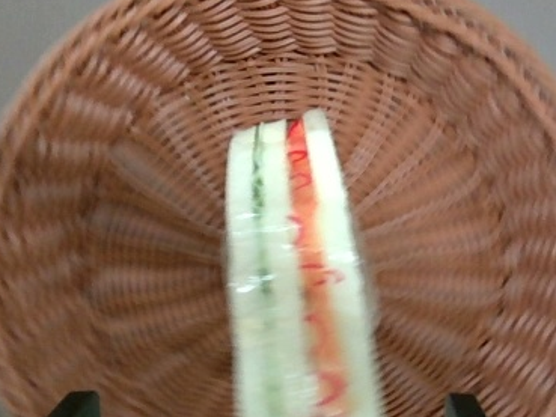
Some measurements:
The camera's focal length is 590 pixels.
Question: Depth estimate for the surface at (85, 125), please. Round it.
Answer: 0.28 metres

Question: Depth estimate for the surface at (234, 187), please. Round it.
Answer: 0.25 metres

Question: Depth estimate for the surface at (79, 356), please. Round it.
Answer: 0.31 metres

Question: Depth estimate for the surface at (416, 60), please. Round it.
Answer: 0.27 metres

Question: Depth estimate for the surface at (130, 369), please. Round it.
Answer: 0.32 metres

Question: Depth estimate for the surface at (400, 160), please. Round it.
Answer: 0.29 metres

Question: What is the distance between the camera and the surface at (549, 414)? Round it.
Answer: 0.26 metres

